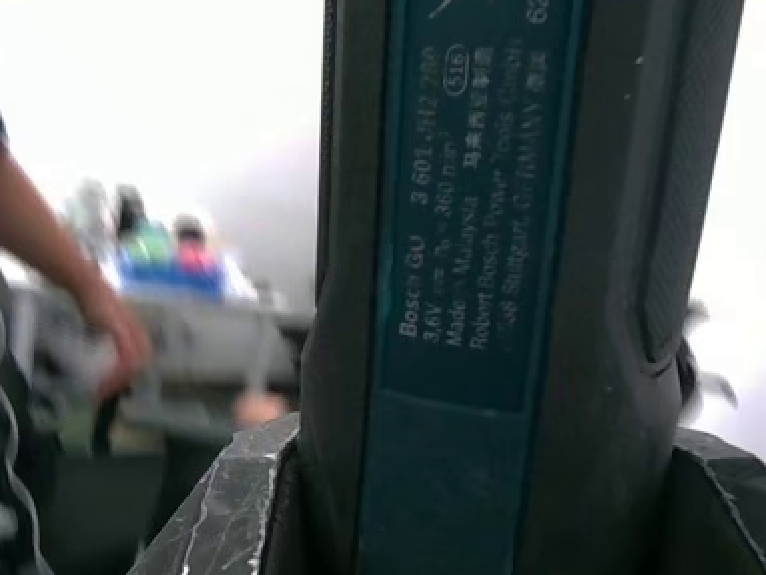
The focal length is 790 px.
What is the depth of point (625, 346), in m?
0.065
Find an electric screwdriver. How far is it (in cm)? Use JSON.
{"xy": [529, 40], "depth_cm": 5.8}
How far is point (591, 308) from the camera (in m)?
0.062
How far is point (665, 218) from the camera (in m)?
0.063
